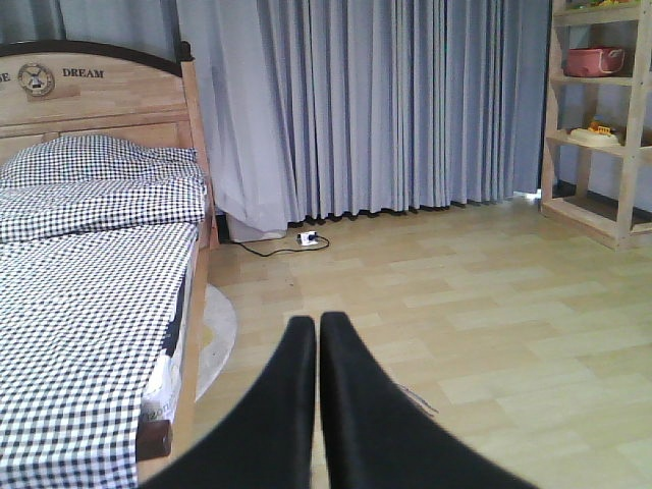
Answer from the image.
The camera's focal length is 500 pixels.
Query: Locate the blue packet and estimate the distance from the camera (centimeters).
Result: I can't spot any blue packet.
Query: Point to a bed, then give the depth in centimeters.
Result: (93, 307), 122cm
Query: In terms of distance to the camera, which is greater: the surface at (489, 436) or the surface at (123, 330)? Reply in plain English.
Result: The surface at (489, 436) is the farther one.
